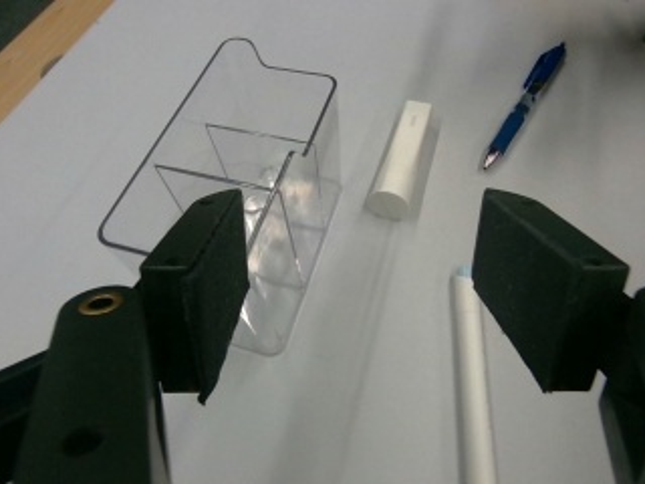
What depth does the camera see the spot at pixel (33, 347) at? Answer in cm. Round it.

~26 cm

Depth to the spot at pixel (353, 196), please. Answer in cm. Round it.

~30 cm

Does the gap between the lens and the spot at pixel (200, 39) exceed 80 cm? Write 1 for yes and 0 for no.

0

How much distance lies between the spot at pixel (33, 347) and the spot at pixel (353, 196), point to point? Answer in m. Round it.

~0.22 m

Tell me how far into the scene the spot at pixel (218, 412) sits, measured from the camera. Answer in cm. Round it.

~23 cm

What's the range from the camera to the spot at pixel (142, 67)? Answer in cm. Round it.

~38 cm

